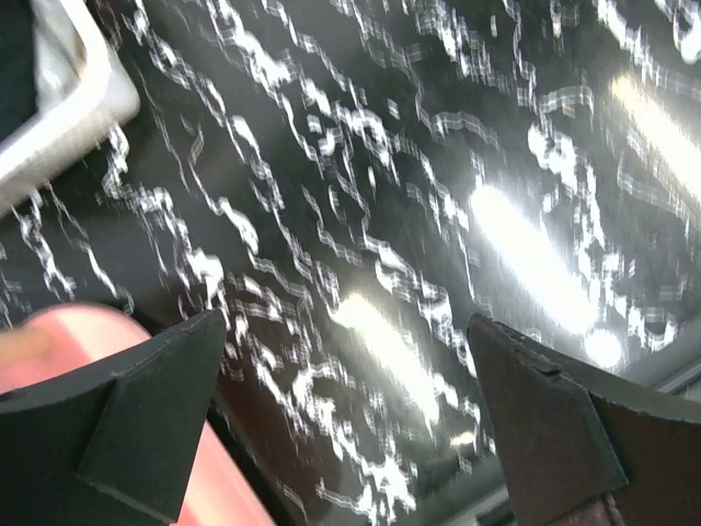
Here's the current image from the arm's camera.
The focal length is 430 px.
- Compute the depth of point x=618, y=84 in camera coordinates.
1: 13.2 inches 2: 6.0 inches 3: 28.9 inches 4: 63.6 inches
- 1
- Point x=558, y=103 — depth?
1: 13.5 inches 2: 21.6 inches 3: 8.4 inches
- 1
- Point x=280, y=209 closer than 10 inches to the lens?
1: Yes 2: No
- 2
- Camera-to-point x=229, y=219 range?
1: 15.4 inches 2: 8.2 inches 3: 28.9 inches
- 1
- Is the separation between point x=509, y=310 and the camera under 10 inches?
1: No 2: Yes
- 1
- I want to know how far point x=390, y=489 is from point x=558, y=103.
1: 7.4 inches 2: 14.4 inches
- 2
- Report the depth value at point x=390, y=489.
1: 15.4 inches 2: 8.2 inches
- 1
